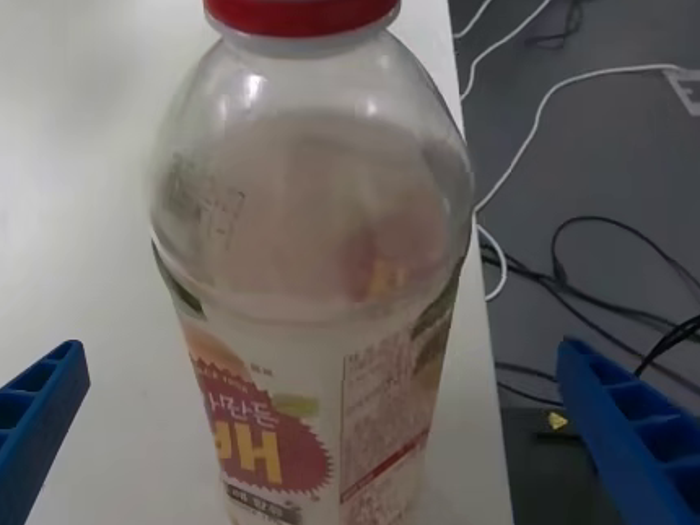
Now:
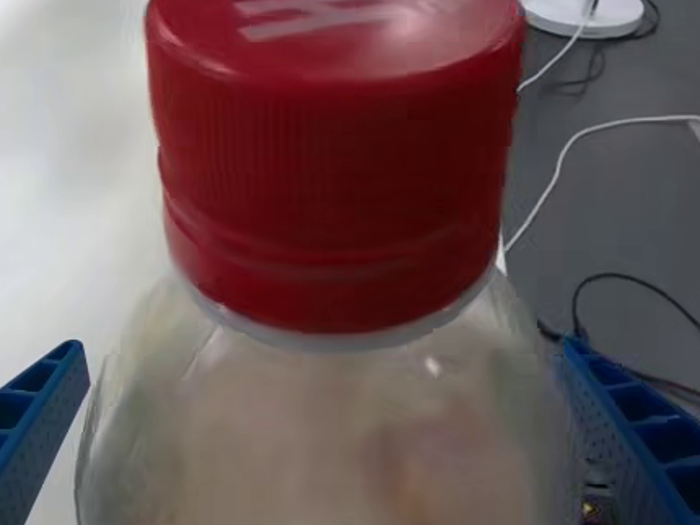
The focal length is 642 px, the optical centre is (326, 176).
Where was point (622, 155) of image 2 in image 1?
[599, 104]
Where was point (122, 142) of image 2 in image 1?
[123, 79]
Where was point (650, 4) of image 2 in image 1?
out of view
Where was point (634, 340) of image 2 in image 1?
[610, 277]
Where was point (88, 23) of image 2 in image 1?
out of view
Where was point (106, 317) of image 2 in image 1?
[122, 221]
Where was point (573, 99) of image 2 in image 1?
[552, 53]
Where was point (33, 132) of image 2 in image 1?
[40, 74]
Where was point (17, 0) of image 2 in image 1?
out of view
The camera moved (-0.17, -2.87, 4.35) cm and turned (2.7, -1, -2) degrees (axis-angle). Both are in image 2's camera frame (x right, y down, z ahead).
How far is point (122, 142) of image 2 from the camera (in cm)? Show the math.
Match in image 1: (123, 79)
Lens distortion: small
With the camera's turn undone = (123, 79) rotated by (-2.7, 1, 2) degrees = (139, 103)
Disparity in y = 103 − 142 = -39 px
Pixels from centre = 103 − 176 = -73 px
Depth = (focal length × move down − pixels from centre × move ahead) ÷ disparity = (642 × (-2.87) − (-73) × 4.35) ÷ (-39) = (-1842.54 − (-317.55)) ÷ (-39) = -1524.99 ÷ (-39) = 39.1 cm
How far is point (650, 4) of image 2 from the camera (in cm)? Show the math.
Match in image 1: out of view, so can't triangulate
Depth by eye ≈ 230.0 cm
